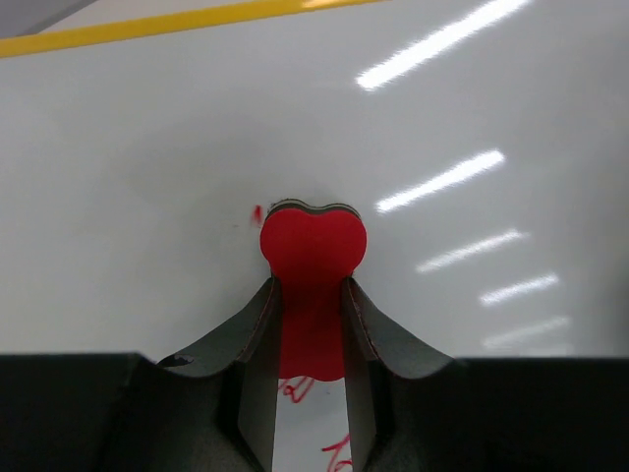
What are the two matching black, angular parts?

Gripper fingers

Is it more than 30 centimetres from the camera to pixel (139, 177)? Answer yes or no.

No.

Are the camera and pixel (249, 147) less than 9.2 centimetres apart? Answer yes or no.

No.

Who's closer to the camera, pixel (131, 418) or pixel (186, 77)?

Pixel (131, 418).

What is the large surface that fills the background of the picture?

A glossy whiteboard

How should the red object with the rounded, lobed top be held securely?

Firmly, by its opposite sides

Give me the range from the camera to the red block near (313, 246).

~12.8 centimetres.

